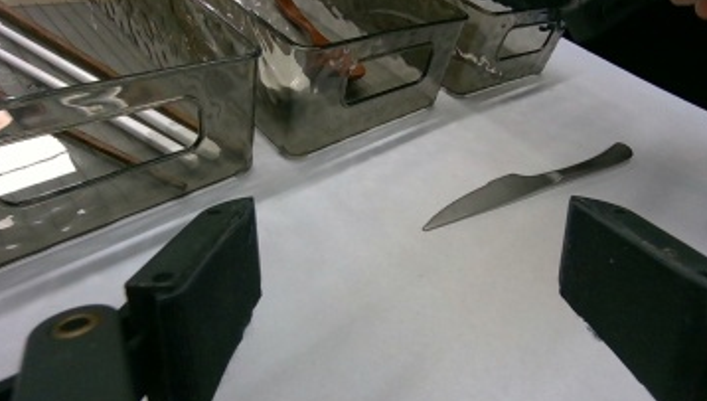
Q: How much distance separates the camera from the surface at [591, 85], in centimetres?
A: 45.1 centimetres
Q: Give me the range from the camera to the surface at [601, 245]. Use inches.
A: 3.3 inches
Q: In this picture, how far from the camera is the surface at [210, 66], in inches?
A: 7.5 inches
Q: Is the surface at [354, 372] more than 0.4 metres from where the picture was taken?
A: no
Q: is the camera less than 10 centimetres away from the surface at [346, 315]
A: no
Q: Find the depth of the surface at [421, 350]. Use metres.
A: 0.195 metres
